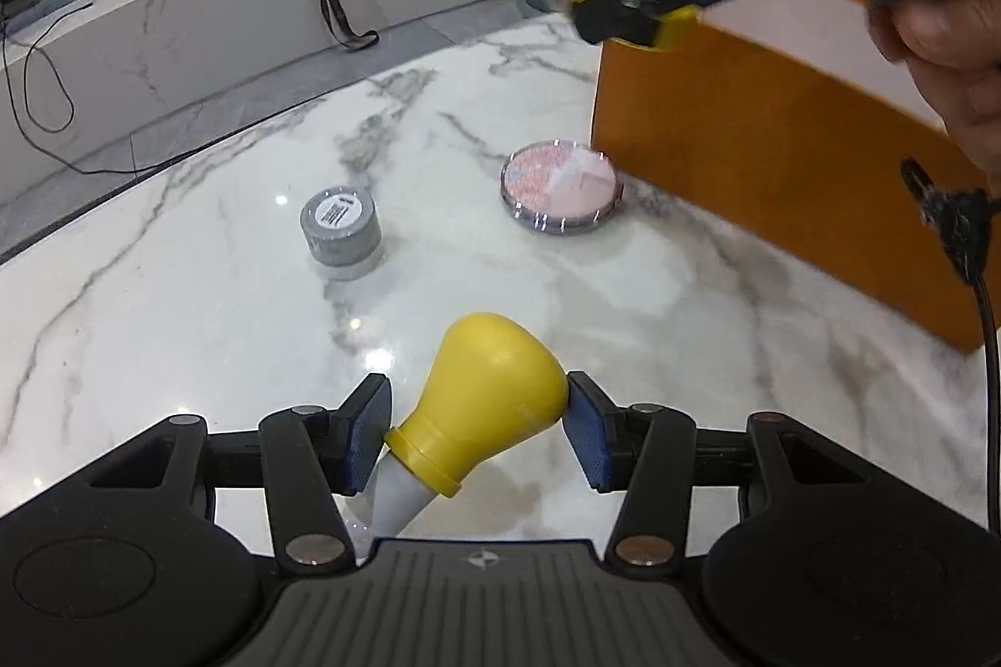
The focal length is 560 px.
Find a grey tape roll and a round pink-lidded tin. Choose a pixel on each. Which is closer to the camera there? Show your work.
Grey tape roll: at (340, 228), depth ≈ 27.8 cm
Round pink-lidded tin: at (561, 189), depth ≈ 32.1 cm
Compare the depths: 27.8 < 32.1
Closer to the camera: grey tape roll
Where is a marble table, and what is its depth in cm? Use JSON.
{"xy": [141, 322], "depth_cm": 28.0}
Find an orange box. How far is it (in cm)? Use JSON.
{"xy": [780, 141], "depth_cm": 26.1}
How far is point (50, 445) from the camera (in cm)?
22.5
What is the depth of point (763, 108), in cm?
25.7
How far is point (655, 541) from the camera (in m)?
0.06
